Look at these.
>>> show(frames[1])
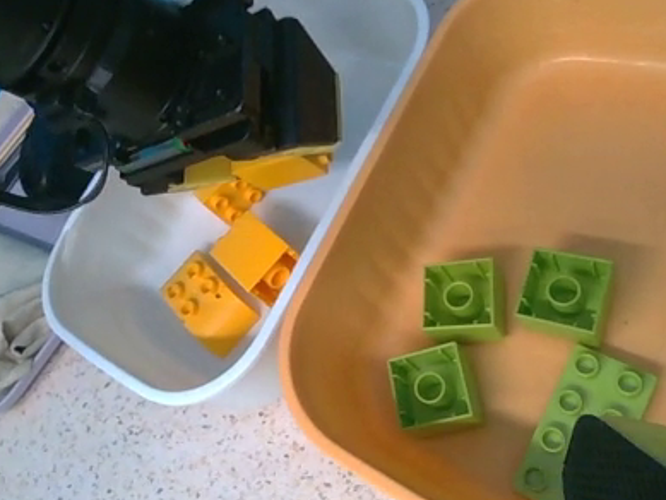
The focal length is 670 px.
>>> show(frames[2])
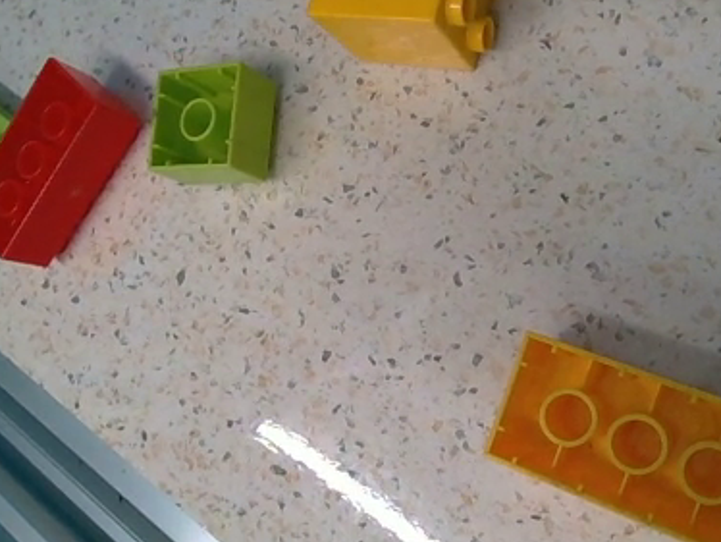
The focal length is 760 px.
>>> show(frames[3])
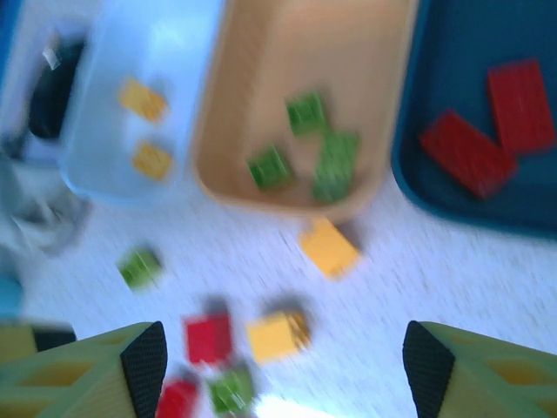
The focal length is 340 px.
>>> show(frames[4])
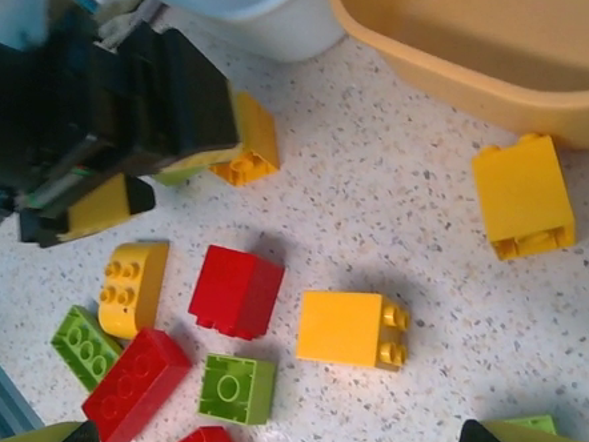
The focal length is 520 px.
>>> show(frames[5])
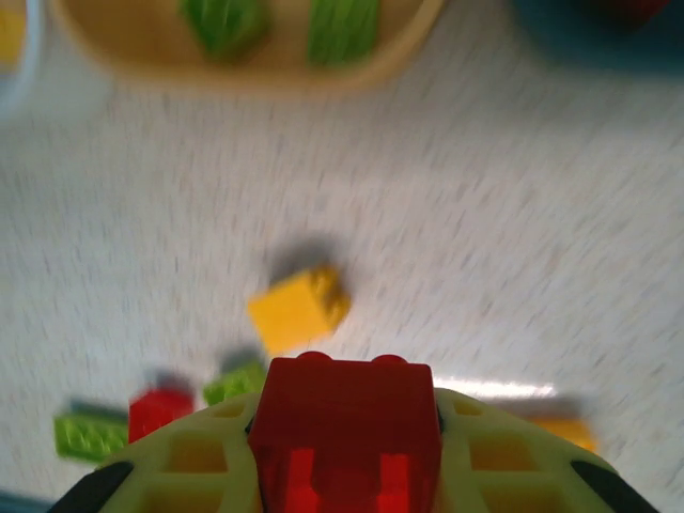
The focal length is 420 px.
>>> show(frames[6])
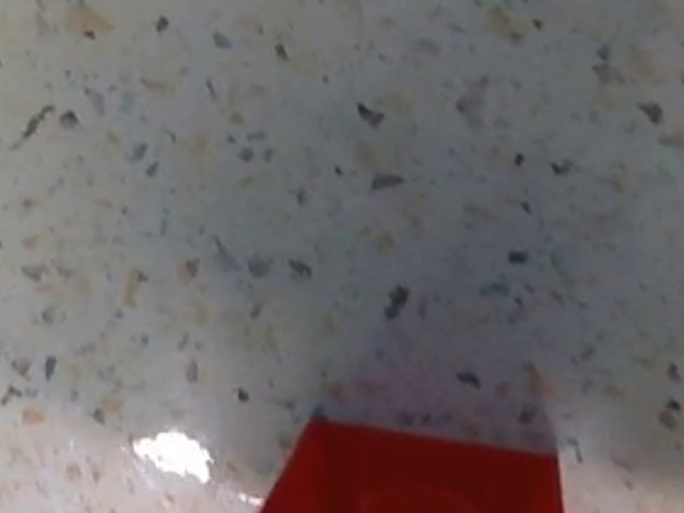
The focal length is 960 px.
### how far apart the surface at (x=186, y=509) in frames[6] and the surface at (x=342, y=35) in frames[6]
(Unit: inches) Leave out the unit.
2.5

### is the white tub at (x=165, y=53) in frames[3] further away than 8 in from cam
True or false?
True.

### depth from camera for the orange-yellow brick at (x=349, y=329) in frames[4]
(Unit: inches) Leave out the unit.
8.9

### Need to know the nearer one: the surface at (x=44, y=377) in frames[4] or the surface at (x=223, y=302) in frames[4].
surface at (x=223, y=302) in frames[4]

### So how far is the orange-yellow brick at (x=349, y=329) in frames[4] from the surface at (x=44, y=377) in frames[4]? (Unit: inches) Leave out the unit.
9.6

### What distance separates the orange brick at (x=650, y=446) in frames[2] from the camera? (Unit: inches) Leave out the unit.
6.3

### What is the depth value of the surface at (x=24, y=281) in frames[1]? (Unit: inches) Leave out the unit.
17.4

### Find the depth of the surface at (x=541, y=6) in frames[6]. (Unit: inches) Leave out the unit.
4.2

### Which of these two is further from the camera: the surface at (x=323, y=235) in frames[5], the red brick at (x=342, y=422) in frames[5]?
surface at (x=323, y=235) in frames[5]

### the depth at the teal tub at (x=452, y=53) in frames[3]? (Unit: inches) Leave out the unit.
11.0

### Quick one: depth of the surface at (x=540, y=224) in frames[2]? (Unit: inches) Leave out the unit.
7.9

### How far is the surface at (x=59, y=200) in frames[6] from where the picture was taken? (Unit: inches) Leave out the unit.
4.7

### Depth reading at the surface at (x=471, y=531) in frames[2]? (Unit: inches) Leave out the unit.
7.7

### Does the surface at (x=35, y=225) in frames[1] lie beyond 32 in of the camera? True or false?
False.

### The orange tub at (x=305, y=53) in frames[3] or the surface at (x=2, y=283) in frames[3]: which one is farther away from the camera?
surface at (x=2, y=283) in frames[3]

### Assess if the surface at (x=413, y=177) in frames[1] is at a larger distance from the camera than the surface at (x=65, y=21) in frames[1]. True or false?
True.

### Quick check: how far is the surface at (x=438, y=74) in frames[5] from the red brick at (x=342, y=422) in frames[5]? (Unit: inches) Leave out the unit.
7.0

